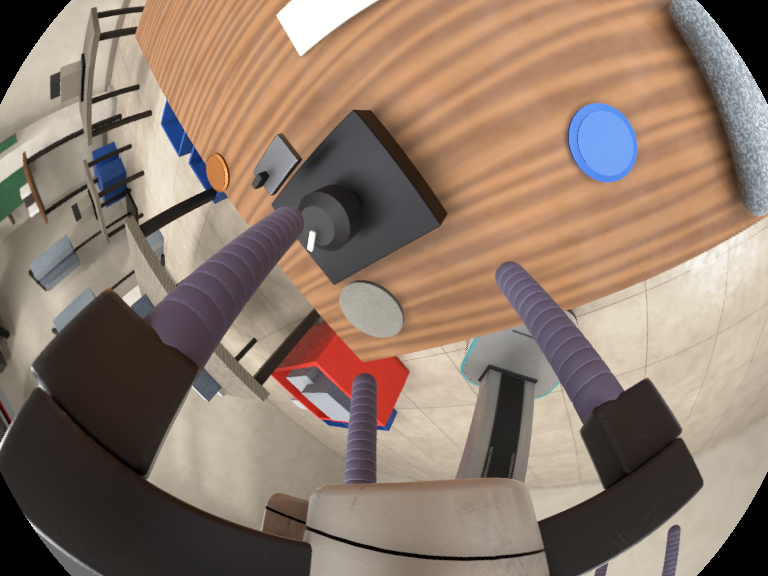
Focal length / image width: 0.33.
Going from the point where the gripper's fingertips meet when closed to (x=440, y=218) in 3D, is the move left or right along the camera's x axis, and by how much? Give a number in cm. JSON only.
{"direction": "right", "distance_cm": 4.8}

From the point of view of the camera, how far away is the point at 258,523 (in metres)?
2.92

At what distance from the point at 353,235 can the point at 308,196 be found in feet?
0.18

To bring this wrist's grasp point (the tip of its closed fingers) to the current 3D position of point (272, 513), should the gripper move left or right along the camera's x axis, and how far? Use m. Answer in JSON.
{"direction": "left", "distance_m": 0.028}

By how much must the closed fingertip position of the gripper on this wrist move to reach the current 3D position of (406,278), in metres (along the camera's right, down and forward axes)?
(0.024, -0.018, 0.168)

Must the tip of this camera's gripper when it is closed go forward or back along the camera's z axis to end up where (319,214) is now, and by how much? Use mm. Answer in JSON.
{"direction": "forward", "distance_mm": 70}

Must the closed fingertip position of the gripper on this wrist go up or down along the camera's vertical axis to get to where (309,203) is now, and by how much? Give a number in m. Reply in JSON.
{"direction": "up", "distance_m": 0.080}

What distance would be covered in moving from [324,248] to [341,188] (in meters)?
0.06

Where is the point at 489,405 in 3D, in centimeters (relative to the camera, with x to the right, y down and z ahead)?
(42.7, 47.6, 90.4)

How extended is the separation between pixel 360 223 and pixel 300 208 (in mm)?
58

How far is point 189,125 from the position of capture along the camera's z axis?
298mm

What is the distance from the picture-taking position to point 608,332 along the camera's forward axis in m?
0.95

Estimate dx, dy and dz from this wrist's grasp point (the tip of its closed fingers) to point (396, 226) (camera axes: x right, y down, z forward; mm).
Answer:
(9, -63, 93)

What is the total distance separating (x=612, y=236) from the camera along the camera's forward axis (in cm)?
17.4

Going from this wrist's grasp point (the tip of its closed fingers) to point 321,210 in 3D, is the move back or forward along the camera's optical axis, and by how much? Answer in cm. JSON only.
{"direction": "forward", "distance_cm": 6.6}

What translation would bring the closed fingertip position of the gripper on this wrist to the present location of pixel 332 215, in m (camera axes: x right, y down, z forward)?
(-0.047, -0.067, 0.067)

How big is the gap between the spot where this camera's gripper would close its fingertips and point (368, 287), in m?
0.20

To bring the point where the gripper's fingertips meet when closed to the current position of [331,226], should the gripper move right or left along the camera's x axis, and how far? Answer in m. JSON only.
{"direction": "left", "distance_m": 0.048}

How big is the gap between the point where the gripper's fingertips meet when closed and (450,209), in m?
0.14

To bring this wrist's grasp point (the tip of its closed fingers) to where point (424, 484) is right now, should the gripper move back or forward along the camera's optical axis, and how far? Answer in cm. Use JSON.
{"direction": "back", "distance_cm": 10.8}
